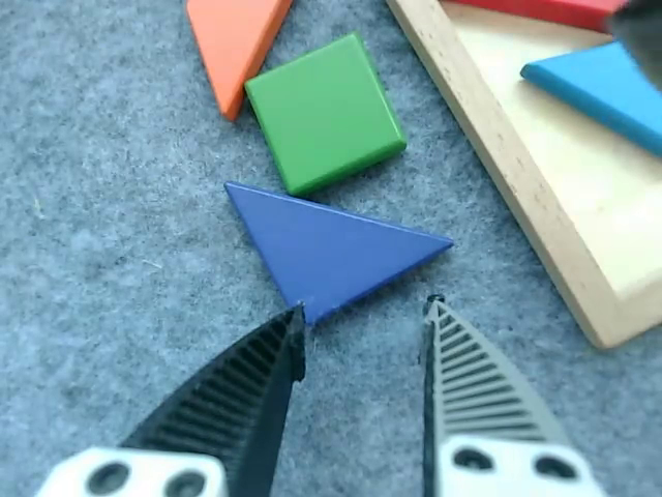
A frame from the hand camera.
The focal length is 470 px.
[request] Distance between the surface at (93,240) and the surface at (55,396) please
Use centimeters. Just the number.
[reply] 4.6
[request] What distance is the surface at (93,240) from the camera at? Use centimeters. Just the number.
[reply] 13.8
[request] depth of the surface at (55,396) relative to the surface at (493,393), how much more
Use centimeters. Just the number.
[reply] 5.3
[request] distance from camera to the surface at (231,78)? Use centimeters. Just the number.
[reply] 12.9
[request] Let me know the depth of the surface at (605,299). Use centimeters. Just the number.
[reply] 11.7
